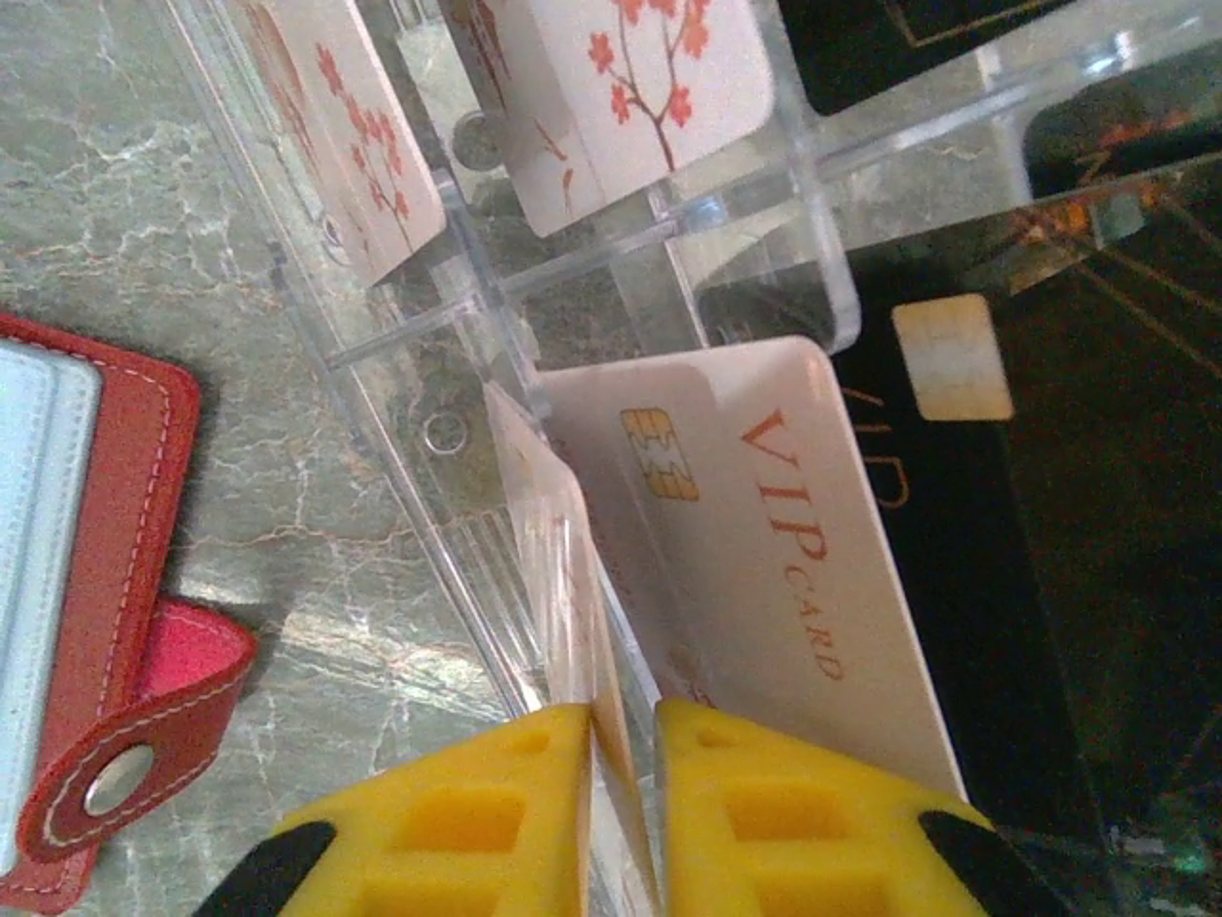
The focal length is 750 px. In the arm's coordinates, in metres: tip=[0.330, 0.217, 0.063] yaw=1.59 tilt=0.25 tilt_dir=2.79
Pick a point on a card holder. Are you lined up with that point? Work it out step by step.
Card holder: pixel (62, 411)
Going straight down, the gripper lands at: (621, 733)
Error right in the picture: about -0.083 m
Error up in the picture: about 0.036 m
Picture right, in the arm's axes = (cos(yaw), sin(yaw)) = (cos(1.59), sin(1.59)) = (-0.019, 1.000)
Picture up, in the arm's axes = (-sin(yaw), cos(yaw)) = (-1.000, -0.019)
Move = error right * picture right + error up * picture up = -0.083 * (-0.019, 1.000) + 0.036 * (-1.000, -0.019) = (-0.034, -0.084) m
New position = tip + move = (0.330, 0.217) + (-0.034, -0.084) = (0.296, 0.133) m
Distance to move = sqrt((-0.034)^2 + (-0.084)^2) = 0.091 m
Lined up (within 0.02 m)? 0.091 >= 0.02, so no
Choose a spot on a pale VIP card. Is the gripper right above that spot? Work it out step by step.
Pale VIP card: pixel (312, 46)
Going straight down, the gripper lands at: (621, 733)
Error right in the picture: about -0.032 m
Error up in the picture: about 0.080 m
Picture right, in the arm's axes = (cos(yaw), sin(yaw)) = (cos(1.59), sin(1.59)) = (-0.019, 1.000)
Picture up, in the arm's axes = (-sin(yaw), cos(yaw)) = (-1.000, -0.019)
Move = error right * picture right + error up * picture up = -0.032 * (-0.019, 1.000) + 0.080 * (-1.000, -0.019) = (-0.079, -0.034) m
New position = tip + move = (0.330, 0.217) + (-0.079, -0.034) = (0.251, 0.183) m
Distance to move = sqrt((-0.079)^2 + (-0.034)^2) = 0.086 m
Lined up (within 0.02 m)? 0.086 >= 0.02, so no
